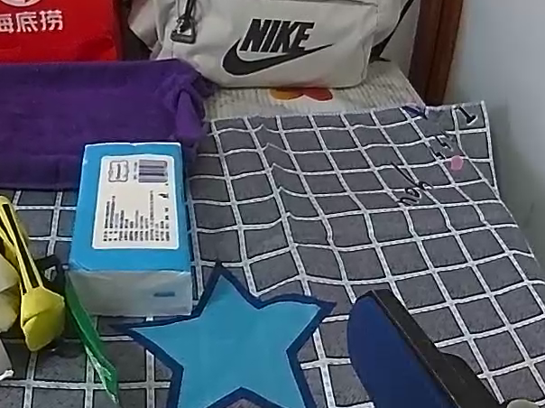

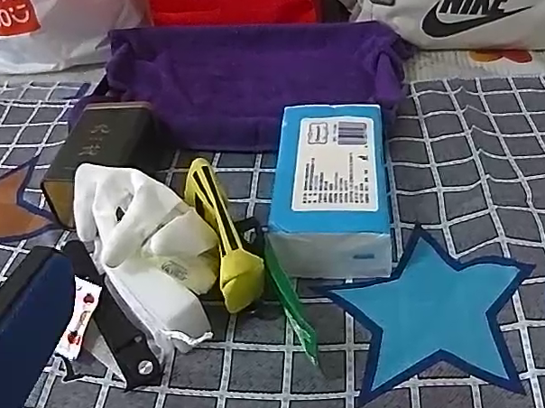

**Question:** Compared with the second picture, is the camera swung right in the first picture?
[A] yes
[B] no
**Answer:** [A] yes

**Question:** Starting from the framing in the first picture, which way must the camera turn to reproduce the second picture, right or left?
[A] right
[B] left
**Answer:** [B] left

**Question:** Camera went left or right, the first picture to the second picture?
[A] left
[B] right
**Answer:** [A] left

